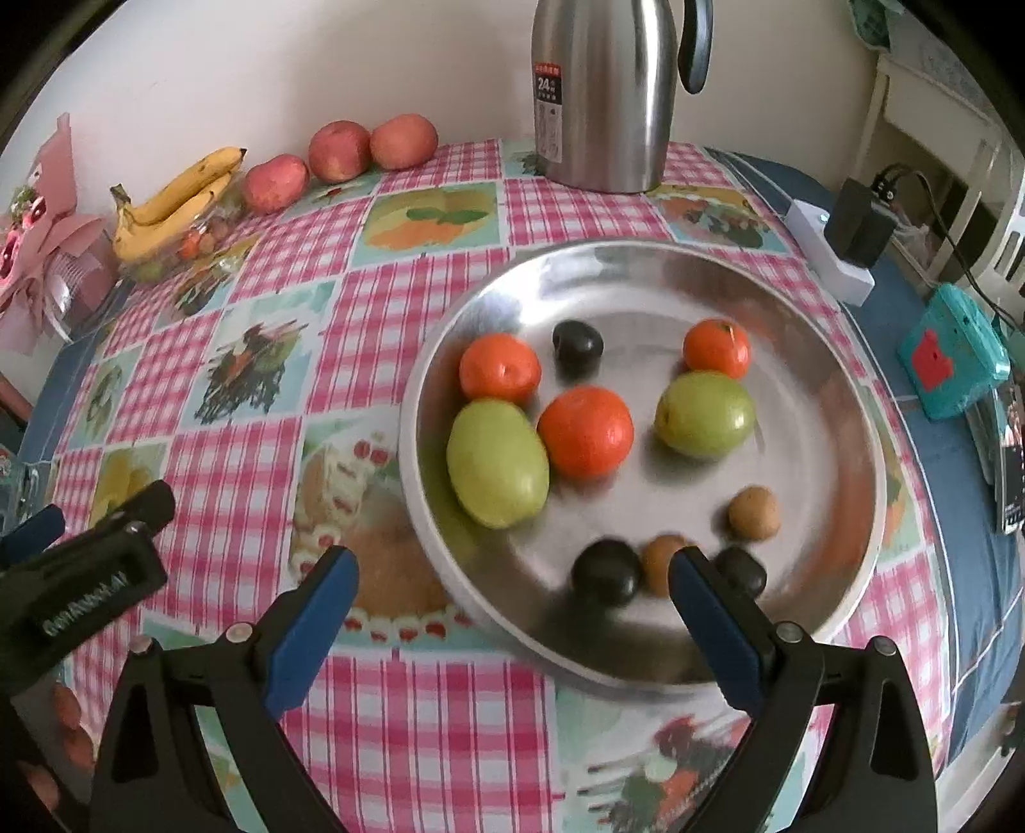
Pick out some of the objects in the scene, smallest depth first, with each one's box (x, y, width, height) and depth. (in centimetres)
1. black round fruit: [713, 546, 54, 53]; 13.3 cm
2. black round fruit: [571, 538, 72, 69]; 13.6 cm
3. brown round fruit: [641, 534, 53, 64]; 13.8 cm
4. brown round fruit: [728, 486, 54, 55]; 14.0 cm
5. green fruit: [447, 399, 102, 130]; 14.2 cm
6. green fruit: [655, 371, 101, 88]; 15.0 cm
7. round metal tray: [399, 240, 486, 460]; 16.5 cm
8. black round fruit: [552, 320, 51, 56]; 18.8 cm

